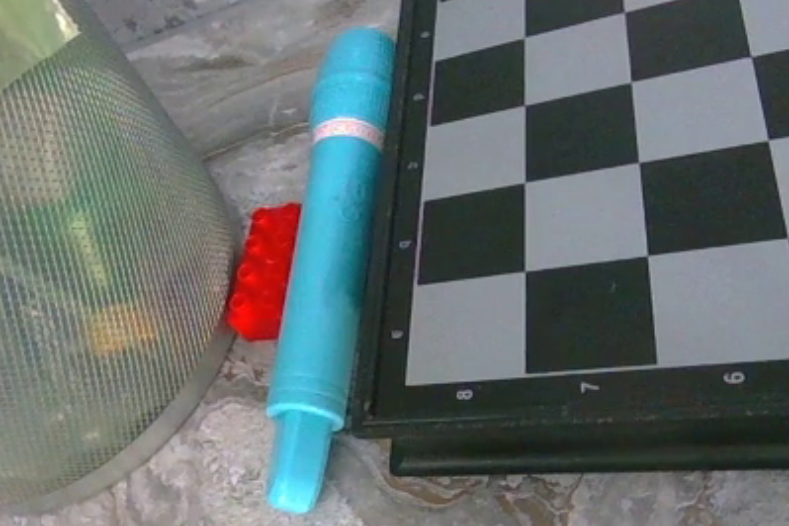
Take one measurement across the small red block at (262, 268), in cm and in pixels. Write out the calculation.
Physical span ≈ 6.5 cm
Edge pixels: (249, 341), (273, 209)
Span in the image = sqrt((273 - 249)^2 + (341 - 209)^2) = 134 px
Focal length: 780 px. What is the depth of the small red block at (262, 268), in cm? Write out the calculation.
Depth = focal length * physical span / span in the image = 780 * 6.5 / 134 = 37.8 cm
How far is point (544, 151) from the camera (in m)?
0.291
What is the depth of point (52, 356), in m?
0.294
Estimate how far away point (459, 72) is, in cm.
33.3
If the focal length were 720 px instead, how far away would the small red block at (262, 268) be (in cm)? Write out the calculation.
Depth = focal length * physical span / span in the image = 720 * 6.5 / 134 = 34.9 cm
